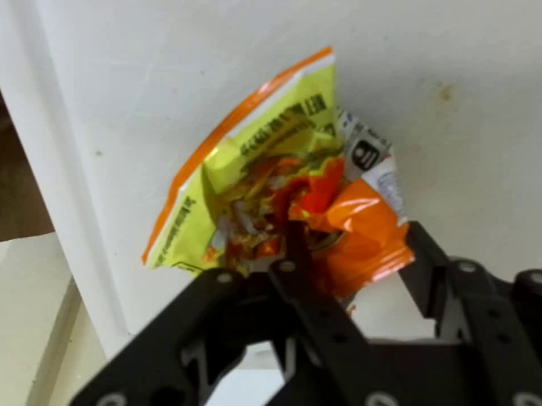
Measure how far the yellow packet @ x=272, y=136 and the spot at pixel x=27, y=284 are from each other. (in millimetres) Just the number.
450
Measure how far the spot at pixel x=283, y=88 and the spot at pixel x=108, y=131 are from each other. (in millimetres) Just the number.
81
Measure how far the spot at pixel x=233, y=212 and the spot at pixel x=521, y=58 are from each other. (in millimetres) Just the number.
116
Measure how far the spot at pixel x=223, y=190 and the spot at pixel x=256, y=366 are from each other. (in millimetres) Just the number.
236
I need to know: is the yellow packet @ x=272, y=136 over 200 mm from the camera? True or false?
False
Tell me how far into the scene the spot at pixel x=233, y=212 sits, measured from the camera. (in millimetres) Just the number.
142
